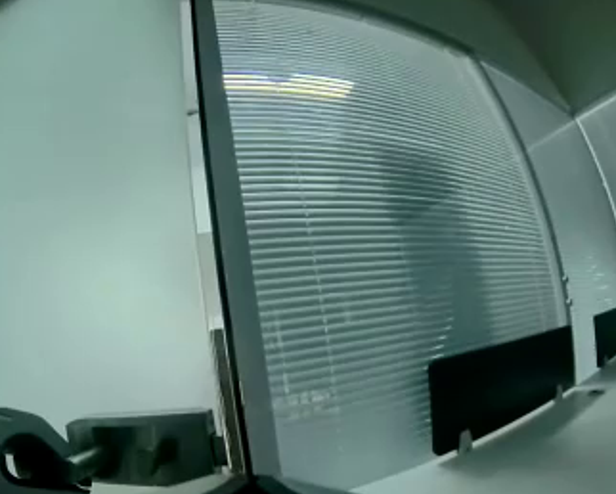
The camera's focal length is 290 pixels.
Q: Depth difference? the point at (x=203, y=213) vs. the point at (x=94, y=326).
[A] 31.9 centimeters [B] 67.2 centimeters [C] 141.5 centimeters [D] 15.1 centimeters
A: D
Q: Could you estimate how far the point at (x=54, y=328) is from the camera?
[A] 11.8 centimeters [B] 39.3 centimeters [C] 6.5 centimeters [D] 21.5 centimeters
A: B
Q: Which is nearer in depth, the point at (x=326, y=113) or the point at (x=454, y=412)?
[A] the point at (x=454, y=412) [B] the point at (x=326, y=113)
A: A
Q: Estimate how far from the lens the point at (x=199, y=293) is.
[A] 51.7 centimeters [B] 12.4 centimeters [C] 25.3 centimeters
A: A
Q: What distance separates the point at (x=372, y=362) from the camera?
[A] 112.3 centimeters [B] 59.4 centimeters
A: B
